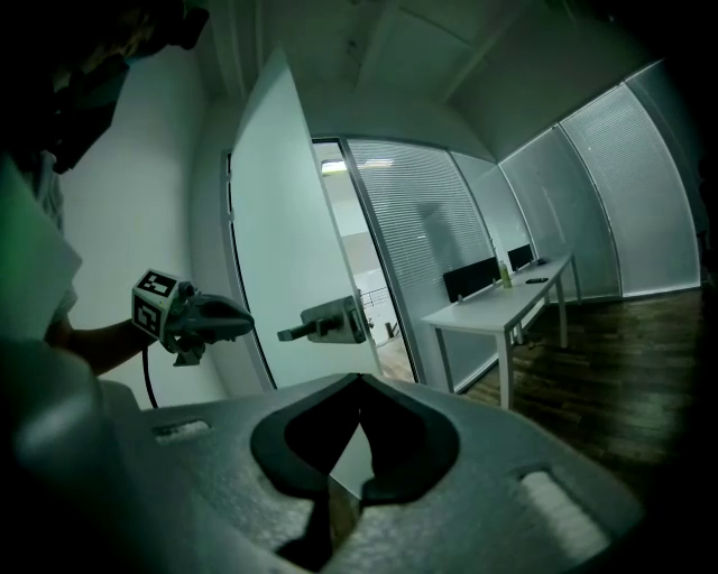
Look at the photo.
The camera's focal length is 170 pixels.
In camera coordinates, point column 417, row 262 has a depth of 119.2 cm.
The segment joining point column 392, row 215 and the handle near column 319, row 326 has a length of 112.2 cm.
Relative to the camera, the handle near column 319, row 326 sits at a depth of 26.7 cm.
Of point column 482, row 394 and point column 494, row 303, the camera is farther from point column 482, row 394.
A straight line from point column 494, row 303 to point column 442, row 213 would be 88.2 cm long.
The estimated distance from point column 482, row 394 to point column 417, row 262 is 115.5 cm.
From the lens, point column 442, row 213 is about 133.8 cm away.
